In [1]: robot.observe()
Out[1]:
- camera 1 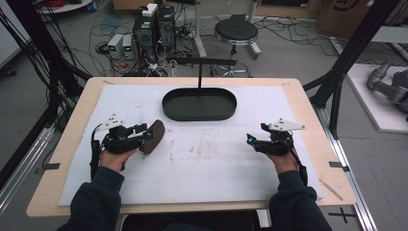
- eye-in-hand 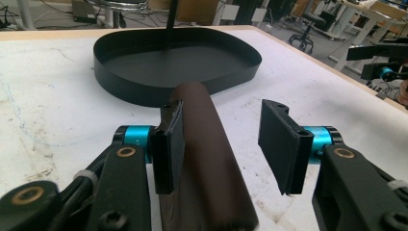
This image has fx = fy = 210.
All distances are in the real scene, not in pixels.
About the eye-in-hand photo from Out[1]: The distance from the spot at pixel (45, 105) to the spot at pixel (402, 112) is 64.3 centimetres.
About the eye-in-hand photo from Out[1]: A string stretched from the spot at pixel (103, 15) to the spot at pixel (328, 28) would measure 385.6 centimetres.
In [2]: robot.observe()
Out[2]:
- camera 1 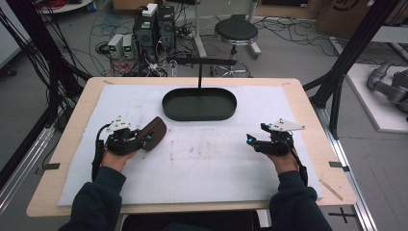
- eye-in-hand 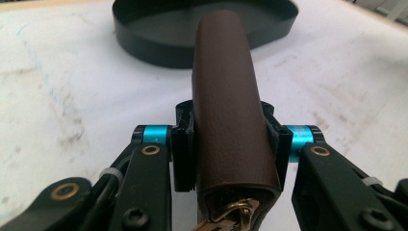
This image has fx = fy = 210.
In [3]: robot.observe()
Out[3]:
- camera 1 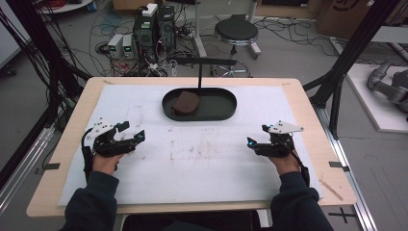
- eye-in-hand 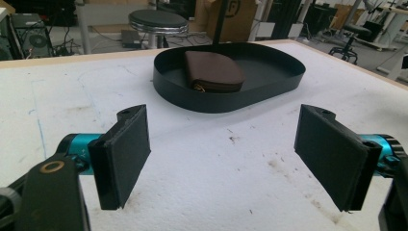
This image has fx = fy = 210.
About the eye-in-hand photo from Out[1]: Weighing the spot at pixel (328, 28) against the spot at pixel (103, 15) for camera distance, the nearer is the spot at pixel (103, 15).
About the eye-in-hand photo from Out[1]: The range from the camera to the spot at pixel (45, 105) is 20.7 centimetres.
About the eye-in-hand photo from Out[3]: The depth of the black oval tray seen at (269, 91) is 31.8 centimetres.
